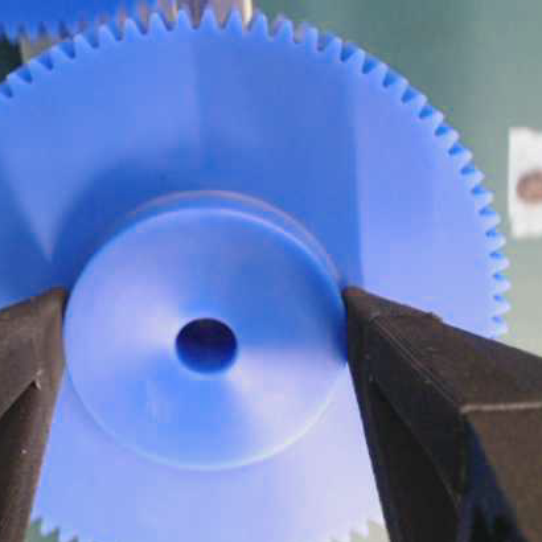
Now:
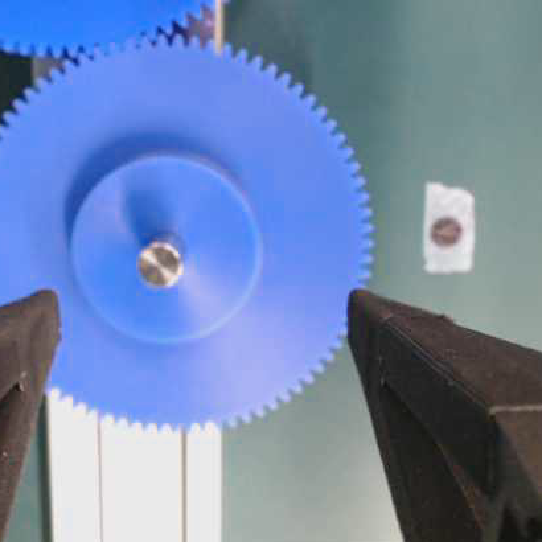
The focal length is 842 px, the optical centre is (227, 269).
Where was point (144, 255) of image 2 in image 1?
moved
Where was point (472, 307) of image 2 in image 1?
out of view
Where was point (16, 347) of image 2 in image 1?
on the gripper
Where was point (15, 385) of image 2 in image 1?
on the gripper
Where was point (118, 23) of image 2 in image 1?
out of view
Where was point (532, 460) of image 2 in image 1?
on the gripper
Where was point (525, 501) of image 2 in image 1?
on the gripper
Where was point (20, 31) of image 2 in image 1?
out of view
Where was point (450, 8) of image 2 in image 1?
out of view
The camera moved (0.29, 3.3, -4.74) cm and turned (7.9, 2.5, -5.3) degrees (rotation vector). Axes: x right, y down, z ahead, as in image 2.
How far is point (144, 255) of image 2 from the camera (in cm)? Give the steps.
Same point in image 1: it moved, so can't triangulate
Estimated depth ≈ 23.5 cm
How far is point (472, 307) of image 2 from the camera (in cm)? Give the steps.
Same point in image 1: out of view, so can't triangulate
Estimated depth ≈ 32.1 cm
